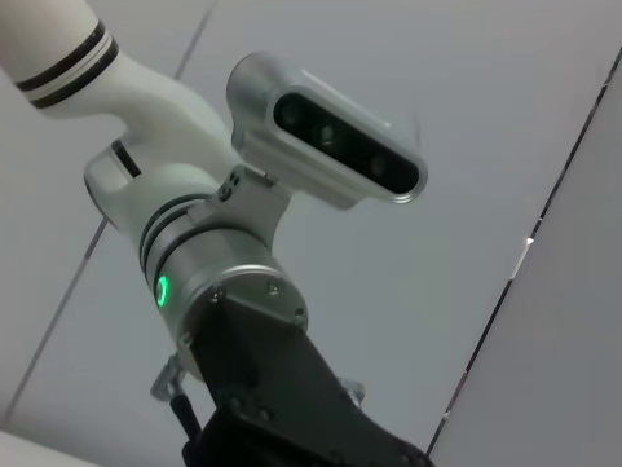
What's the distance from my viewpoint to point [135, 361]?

774 millimetres

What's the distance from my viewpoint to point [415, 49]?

822 millimetres

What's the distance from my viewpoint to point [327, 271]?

825 millimetres

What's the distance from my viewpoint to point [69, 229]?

738 millimetres

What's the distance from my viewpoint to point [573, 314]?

791 millimetres

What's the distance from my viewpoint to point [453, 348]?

881 millimetres

